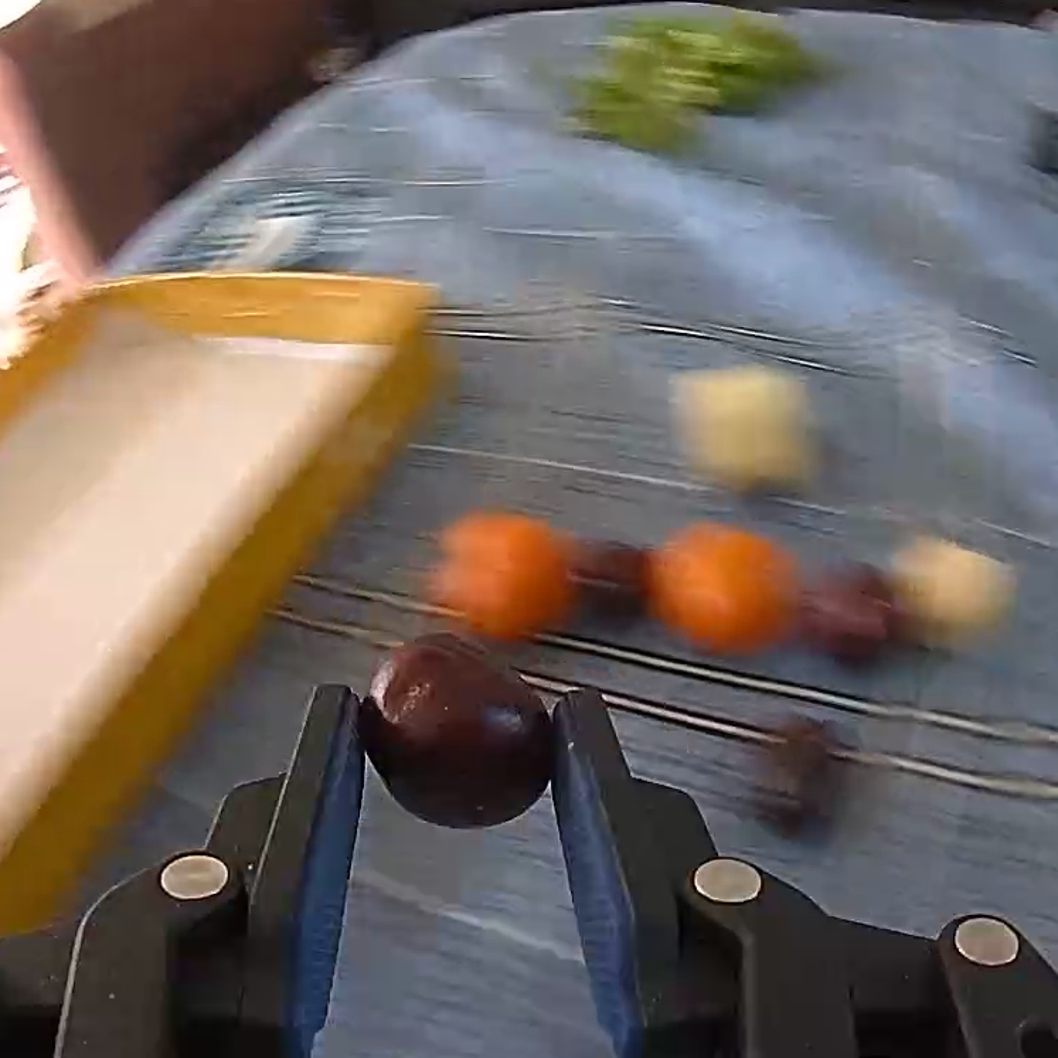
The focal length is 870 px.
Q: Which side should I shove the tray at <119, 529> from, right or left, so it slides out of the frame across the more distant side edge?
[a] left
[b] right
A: a
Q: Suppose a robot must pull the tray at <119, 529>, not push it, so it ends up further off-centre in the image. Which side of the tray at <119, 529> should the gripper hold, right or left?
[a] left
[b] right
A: a
